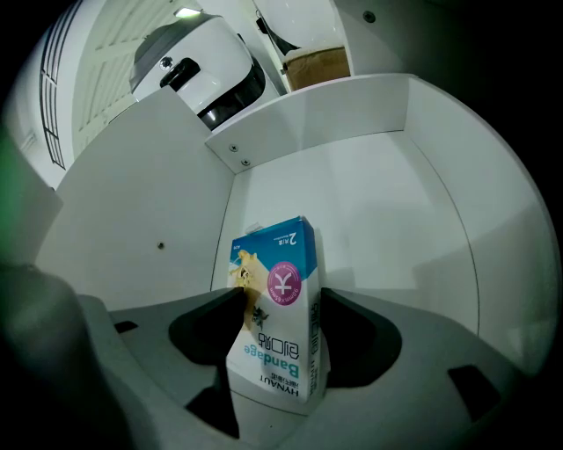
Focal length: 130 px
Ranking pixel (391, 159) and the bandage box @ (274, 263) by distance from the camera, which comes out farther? Pixel (391, 159)
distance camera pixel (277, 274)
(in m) 0.084 m
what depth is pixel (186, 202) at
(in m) 0.138 m
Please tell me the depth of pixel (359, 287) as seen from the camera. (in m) 0.091 m
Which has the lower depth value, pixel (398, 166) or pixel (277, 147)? Pixel (398, 166)
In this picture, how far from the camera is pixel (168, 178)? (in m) 0.117 m
